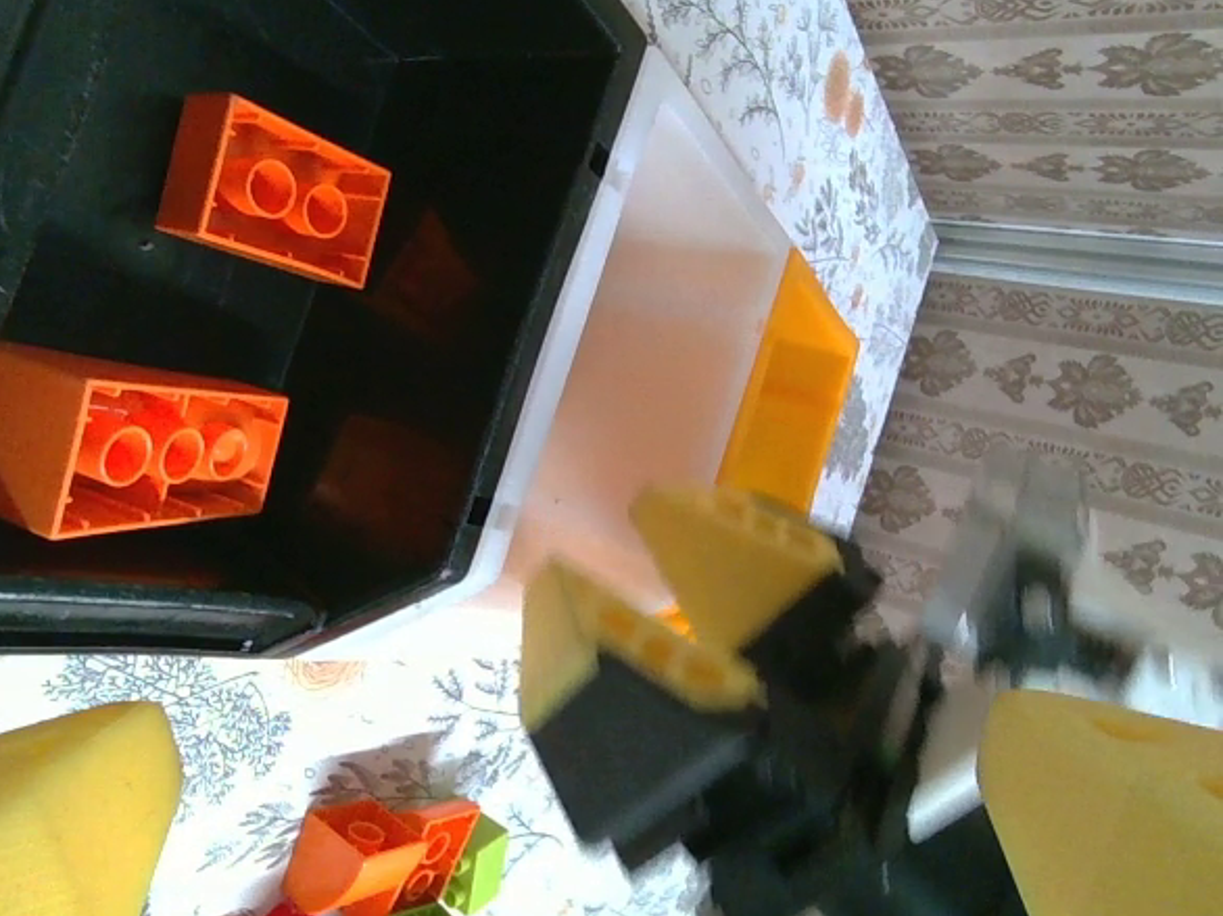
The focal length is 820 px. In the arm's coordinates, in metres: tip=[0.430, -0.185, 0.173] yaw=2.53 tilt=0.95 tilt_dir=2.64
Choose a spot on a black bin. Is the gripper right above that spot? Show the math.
Black bin: at (453, 59)
Spot straight below the gripper: (85, 490)
Offset right in the picture ≈ 0.112 m
Offset up in the picture ≈ 0.083 m
Picture right, in the arm's axes = (cos(yaw), sin(yaw)) = (cos(2.53), sin(2.53)) = (-0.819, 0.574)
Picture up, in the arm's axes = (-sin(yaw), cos(yaw)) = (-0.574, -0.819)
Move = offset right × picture right + offset up × picture up = 0.112 × (-0.819, 0.574) + 0.083 × (-0.574, -0.819) = (-0.139, -0.004) m
Target = tip + move = (0.430, -0.185) + (-0.139, -0.004) = (0.291, -0.189) m
Distance to move = √((-0.139)² + (-0.004)²) = 0.139 m
Lined up (within 0.02 m)? 0.139 ≥ 0.02, so no
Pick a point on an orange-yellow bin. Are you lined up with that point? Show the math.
Orange-yellow bin: at (789, 380)
Spot straight below the gripper: (85, 490)
Offset right in the picture ≈ 0.311 m
Offset up in the picture ≈ -0.054 m (as if seen from straight overhead; perspective puts the point's pixel above the landing spot)
Picture right, in the arm's axes = (cos(yaw), sin(yaw)) = (cos(2.53), sin(2.53)) = (-0.819, 0.574)
Picture up, in the arm's axes = (-sin(yaw), cos(yaw)) = (-0.574, -0.819)
Move = offset right × picture right + offset up × picture up = 0.311 × (-0.819, 0.574) + (-0.054) × (-0.574, -0.819) = (-0.224, 0.223) m
Target = tip + move = (0.430, -0.185) + (-0.224, 0.223) = (0.206, 0.038) m
Distance to move = √((-0.224)² + 0.223²) = 0.316 m
Lined up (within 0.02 m)? 0.316 ≥ 0.02, so no
